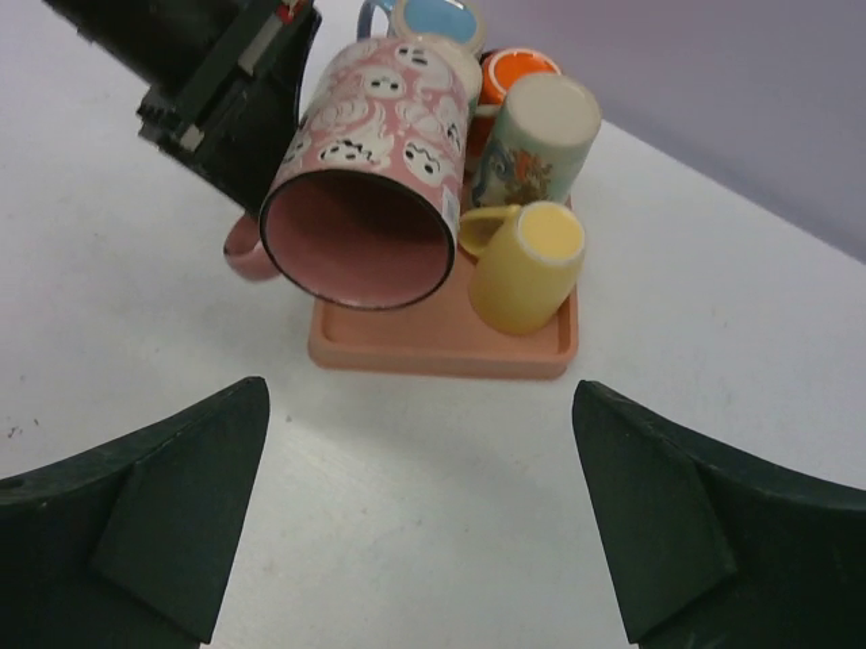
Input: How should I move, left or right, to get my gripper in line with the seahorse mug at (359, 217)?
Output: left
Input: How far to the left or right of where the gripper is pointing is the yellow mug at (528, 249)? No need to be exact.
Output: right: 7 cm
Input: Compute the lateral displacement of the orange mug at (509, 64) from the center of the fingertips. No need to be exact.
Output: right: 7 cm
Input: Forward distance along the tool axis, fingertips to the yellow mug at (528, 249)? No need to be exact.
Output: 21 cm
